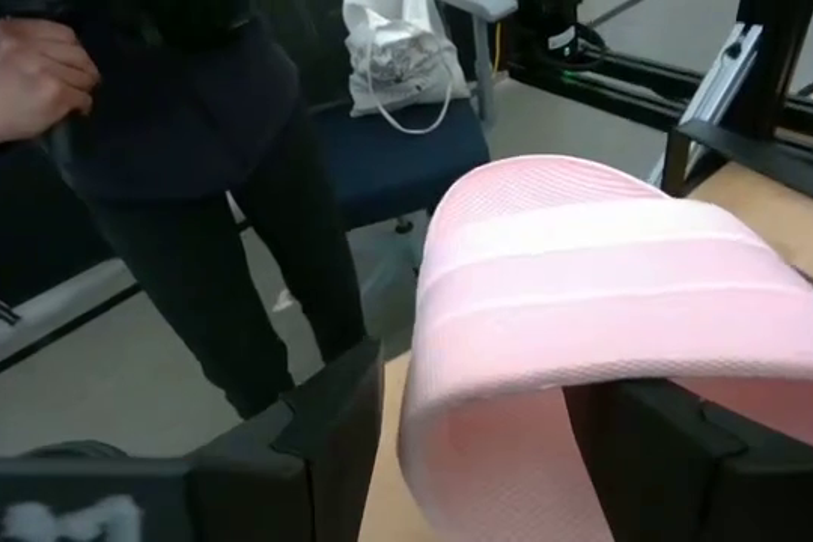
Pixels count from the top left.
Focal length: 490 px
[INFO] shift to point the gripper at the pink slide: right by 41mm; up by 18mm
